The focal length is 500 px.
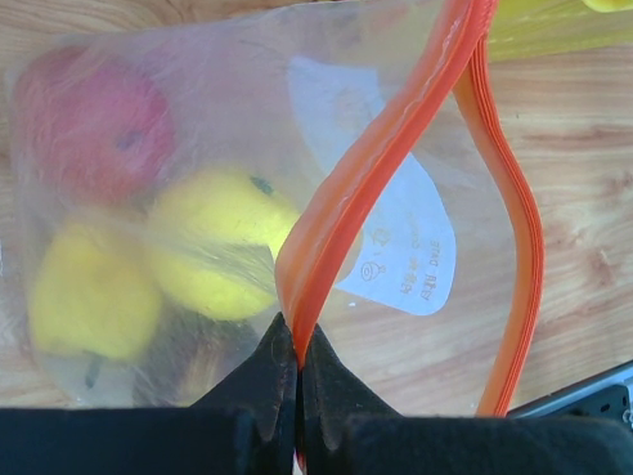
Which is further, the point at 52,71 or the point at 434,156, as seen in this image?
the point at 434,156

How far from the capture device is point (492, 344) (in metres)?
0.472

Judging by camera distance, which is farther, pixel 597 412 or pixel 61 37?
pixel 597 412

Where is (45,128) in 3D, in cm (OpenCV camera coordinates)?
(-16.2, -6.5, 29.8)

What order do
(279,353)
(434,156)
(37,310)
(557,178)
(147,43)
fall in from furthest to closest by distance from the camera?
(557,178)
(434,156)
(147,43)
(37,310)
(279,353)

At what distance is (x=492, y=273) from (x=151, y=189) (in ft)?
1.043

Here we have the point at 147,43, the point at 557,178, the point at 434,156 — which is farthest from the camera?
the point at 557,178

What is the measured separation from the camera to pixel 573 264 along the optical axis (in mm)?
530

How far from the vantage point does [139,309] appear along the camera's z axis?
303mm

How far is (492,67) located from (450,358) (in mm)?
271

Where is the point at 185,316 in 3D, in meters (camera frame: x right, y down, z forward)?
(-0.082, 0.049, 0.310)

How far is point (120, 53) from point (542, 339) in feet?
1.491

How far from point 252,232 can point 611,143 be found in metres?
0.450

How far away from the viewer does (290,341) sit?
0.120 metres

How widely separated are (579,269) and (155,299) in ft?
1.450

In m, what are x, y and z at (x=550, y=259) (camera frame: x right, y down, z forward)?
(0.236, 0.023, 0.513)

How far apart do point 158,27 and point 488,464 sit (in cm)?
35.8

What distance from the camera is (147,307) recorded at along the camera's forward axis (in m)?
0.304

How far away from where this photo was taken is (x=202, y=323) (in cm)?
31.3

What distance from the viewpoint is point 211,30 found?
351 millimetres

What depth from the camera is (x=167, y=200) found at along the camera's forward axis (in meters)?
0.320

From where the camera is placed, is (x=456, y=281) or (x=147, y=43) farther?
(x=456, y=281)

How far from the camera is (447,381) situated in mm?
446
